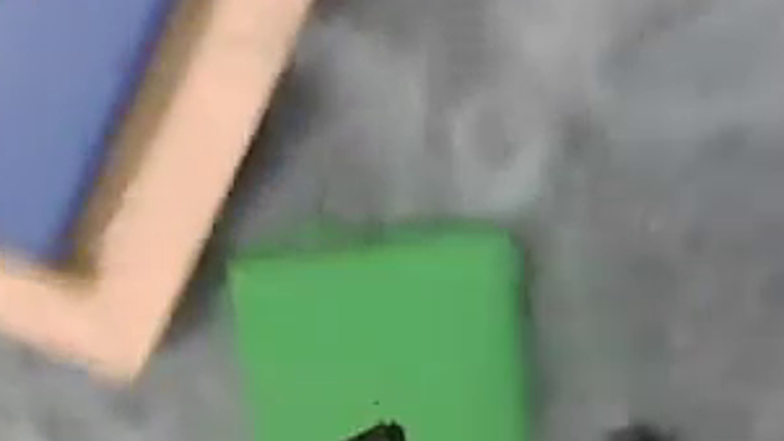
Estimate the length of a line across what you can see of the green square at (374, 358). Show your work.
Physical size ≈ 3.8 cm
Opposite edges: (237, 363), (530, 353)
Apparent size = √((530 - 237)² + (363 - 353)²) = 293 px
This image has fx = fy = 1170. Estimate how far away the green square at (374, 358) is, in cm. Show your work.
Distance = focal length × physical size / apparent size = 1170 × 3.8 / 293 = 15.2 cm
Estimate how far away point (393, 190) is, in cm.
15.1
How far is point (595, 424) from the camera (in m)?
0.16
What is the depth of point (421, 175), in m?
0.15
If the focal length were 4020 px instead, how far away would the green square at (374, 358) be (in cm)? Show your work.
Distance = focal length × physical size / apparent size = 4020 × 3.8 / 293 = 52.1 cm
